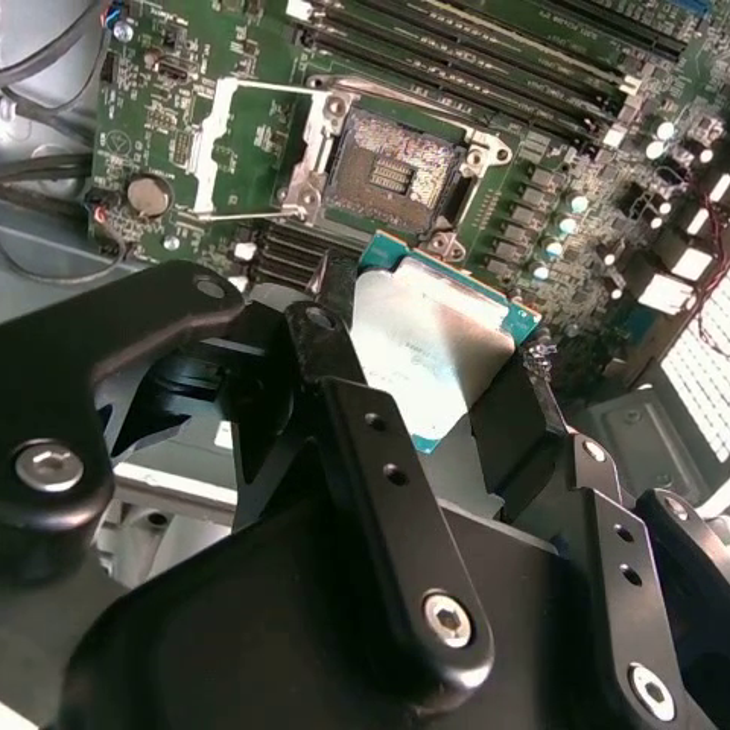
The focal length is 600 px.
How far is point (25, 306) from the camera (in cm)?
27.3
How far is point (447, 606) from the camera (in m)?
0.06
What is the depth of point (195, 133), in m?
0.29
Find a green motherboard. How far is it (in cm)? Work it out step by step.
Position in the image: (523, 137)
Edges: (95, 163), (704, 163)
Size in the image = 704 - 95 = 609 px
Actual size ~ 30.0 cm
Distance = focal length * actual size / size in the image = 600 * 30.0 / 609 = 29.6 cm
